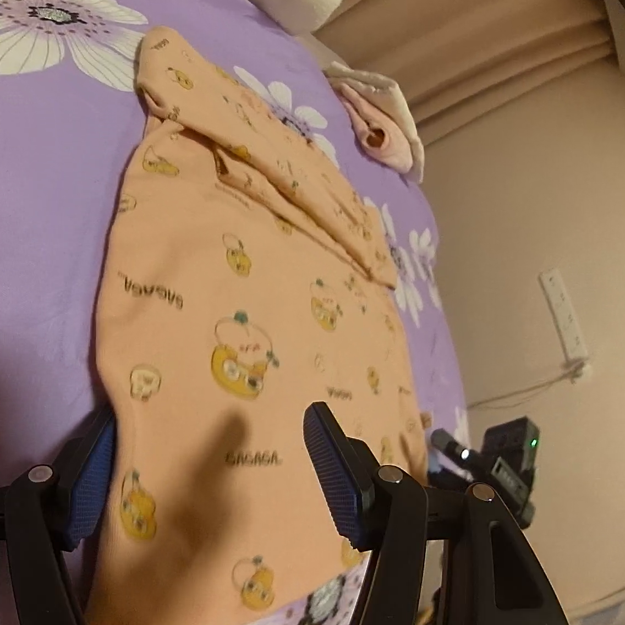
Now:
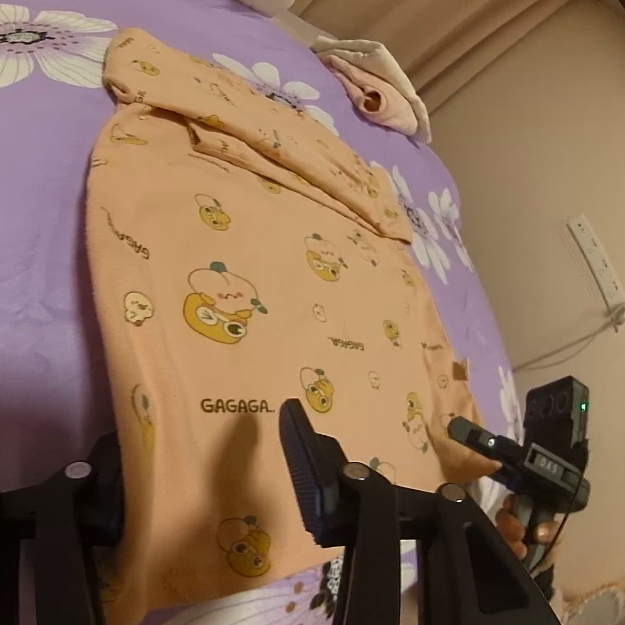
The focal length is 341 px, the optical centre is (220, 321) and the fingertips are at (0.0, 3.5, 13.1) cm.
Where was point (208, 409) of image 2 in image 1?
[230, 463]
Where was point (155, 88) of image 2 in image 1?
[189, 105]
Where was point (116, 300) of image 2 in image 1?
[154, 354]
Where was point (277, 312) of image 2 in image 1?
[286, 364]
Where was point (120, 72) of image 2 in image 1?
[156, 80]
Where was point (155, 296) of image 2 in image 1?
[186, 352]
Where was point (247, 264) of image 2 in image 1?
[264, 313]
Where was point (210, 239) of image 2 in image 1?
[234, 285]
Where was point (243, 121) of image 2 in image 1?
[266, 153]
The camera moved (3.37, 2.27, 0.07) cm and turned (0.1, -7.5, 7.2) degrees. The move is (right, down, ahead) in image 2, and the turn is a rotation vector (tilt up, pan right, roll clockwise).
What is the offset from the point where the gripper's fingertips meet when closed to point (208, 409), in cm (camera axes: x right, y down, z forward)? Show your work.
Match in image 1: (230, 463)
Lens distortion: small
Corrected for the turn = (230, 463) rotated by (-0.1, 7.5, -7.2) degrees = (293, 461)
Parallax in x = 293 - 208 = 85 px
Pixels from centre = 293 - 220 = 73 px
Depth = (focal length · move right - pixels from centre · move ahead) / parallax = (341 · 3.37 - 73 · 0.07) / 85 = (1149.17 - 5.11) / 85 = 1144.06 / 85 = 13.5 cm
Right of the camera = (x - centre x) · depth / focal length = (208 - 220) · 13.5 / 341 = -0.5 cm
Down from the camera = (y - centre y) · depth / focal length = (409 - 321) · 13.5 / 341 = 3.5 cm
Offset = (right, down, depth) - fingertips = (-0.5, 3.5, 13.5) - (0.0, 3.5, 13.1) = (-0.5, 0.0, 0.4) cm
If I closed now, would that point be between the fingertips? yes
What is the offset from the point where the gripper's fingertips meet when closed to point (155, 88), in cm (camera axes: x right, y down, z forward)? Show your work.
Match in image 1: (189, 105)
Lens distortion: too large to triangulate
Depth ≈ 20.6 cm
Right of the camera ≈ -4.8 cm
Down from the camera ≈ -17.3 cm
Offset = (right, down, depth) - fingertips = (-4.8, -17.3, 20.6) - (0.0, 3.5, 13.1) = (-4.8, -20.8, 7.5) cm
If I closed now, would that point be between the fingertips? no
